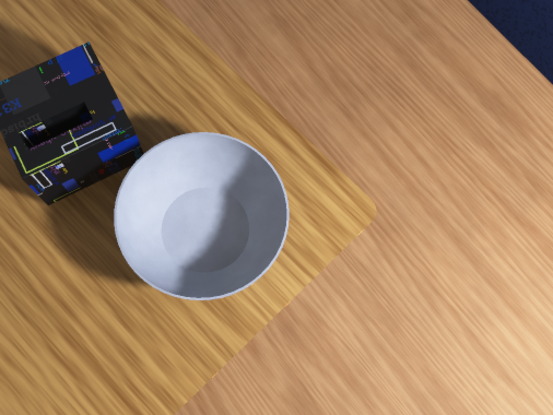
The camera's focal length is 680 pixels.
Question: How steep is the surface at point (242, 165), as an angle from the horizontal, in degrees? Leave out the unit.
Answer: 58

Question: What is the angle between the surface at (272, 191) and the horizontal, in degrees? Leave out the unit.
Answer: 64

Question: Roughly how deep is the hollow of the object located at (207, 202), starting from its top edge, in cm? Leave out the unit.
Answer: 5.3

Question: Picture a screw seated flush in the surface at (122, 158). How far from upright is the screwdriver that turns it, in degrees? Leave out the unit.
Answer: 90

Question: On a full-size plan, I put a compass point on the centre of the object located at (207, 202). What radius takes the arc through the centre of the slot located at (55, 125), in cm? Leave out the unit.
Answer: 14.3

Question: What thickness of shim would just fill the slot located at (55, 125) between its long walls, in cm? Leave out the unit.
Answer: 1.8

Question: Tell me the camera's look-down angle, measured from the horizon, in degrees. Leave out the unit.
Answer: 73

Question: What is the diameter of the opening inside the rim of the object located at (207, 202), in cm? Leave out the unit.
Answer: 14.5

